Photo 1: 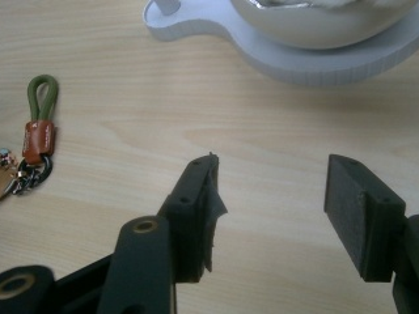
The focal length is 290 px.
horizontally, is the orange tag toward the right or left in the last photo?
left

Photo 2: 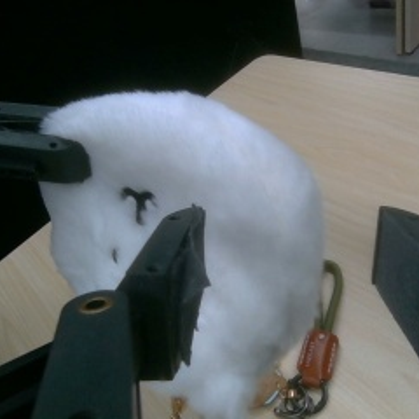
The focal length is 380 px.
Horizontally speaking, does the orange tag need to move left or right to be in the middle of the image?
left

